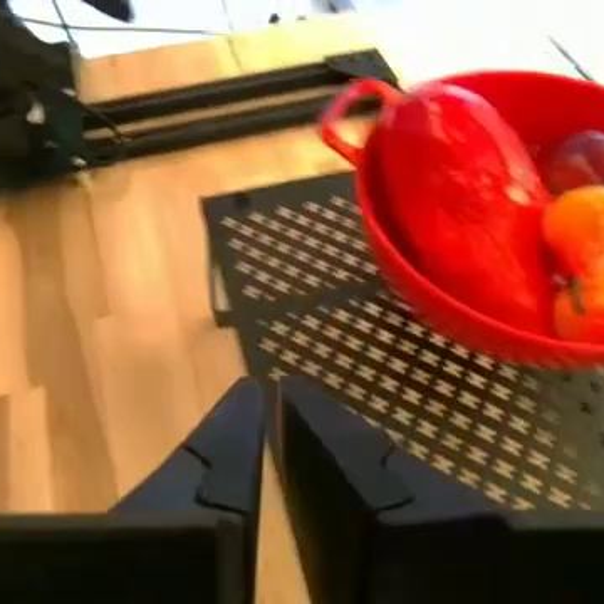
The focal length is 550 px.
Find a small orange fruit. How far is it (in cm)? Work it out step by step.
Position in the image: (596, 218)
Opposite edges: (599, 187), (599, 274)
Size in the image = 274 - 187 = 87 px
Real size ~ 3.1 cm
Depth = focal length * real size / size in the image = 550 * 3.1 / 87 = 19.6 cm
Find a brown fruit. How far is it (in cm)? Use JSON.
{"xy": [593, 160], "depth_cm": 23.1}
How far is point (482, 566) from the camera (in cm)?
3.9
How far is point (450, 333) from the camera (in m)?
0.212
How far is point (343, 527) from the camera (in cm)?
6.7
